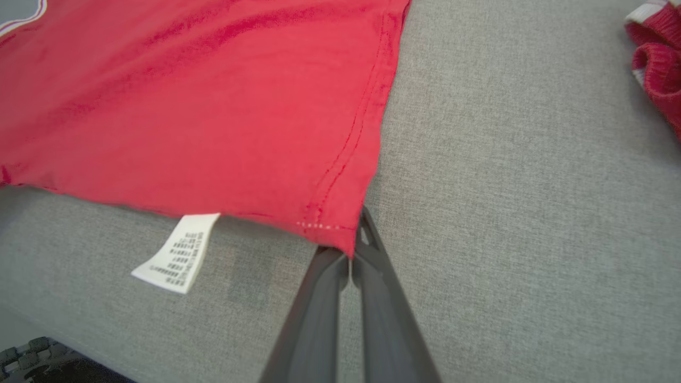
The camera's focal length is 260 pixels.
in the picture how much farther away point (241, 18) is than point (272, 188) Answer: ~52 mm
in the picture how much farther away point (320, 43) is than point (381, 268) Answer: ~134 mm
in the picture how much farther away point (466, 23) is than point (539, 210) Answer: ~58 mm
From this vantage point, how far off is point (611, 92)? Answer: ~178 mm
